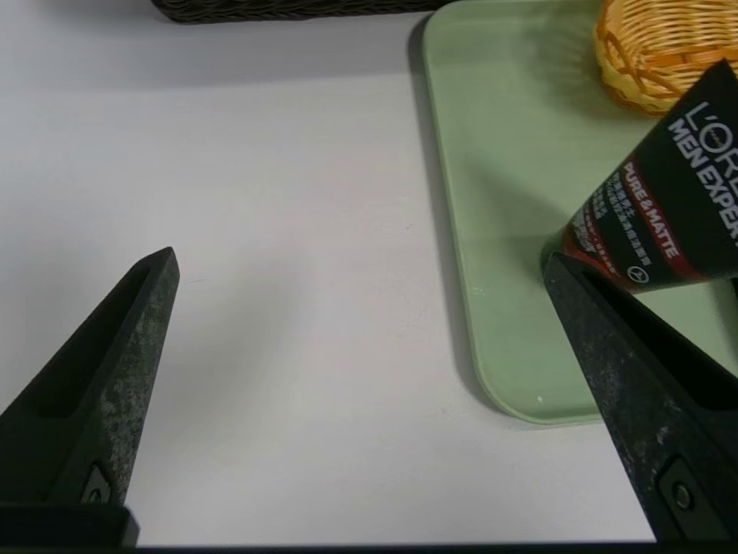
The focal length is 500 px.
Question: How far away from the viewer does the surface at [412, 192] sit?
Answer: approx. 30.2 cm

Question: In three-dimensional space, how far apart are the surface at [315, 169] and the surface at [412, 192]?
Answer: approx. 6.0 cm

Question: Distance of the surface at [104, 119] relative to the surface at [254, 458]?
Answer: approx. 22.1 cm

Question: Please report the distance between the lens and the surface at [315, 169].
Answer: approx. 29.9 cm

Question: Let me know the depth of the surface at [14, 346].
Answer: approx. 24.8 cm

Question: Determine the distance from the surface at [655, 90] to the surface at [108, 382].
Answer: approx. 31.9 cm

